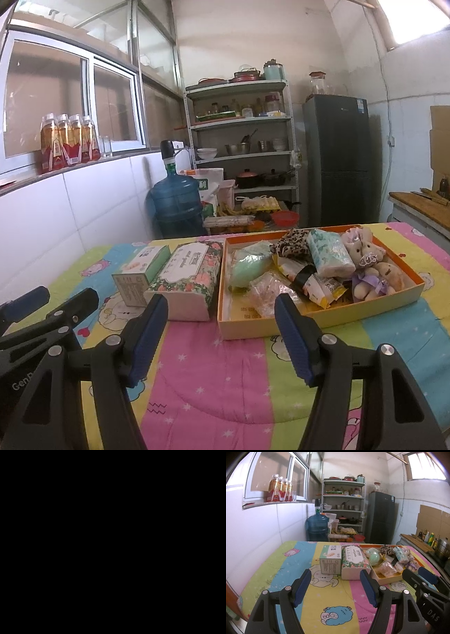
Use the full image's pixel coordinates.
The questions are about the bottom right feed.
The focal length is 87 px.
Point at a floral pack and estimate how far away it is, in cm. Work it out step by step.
Position in the image: (354, 561)
Opposite edges: (342, 562), (369, 562)
Apparent span = 369 − 342 = 27 px
True span ≈ 8.3 cm
Depth = focal length × true span ÷ apparent span = 87 × 8.3 ÷ 27 = 26.7 cm
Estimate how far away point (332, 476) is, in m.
1.503
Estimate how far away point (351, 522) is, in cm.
205.2
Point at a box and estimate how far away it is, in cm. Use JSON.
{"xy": [331, 560], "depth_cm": 25.2}
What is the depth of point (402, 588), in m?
0.202
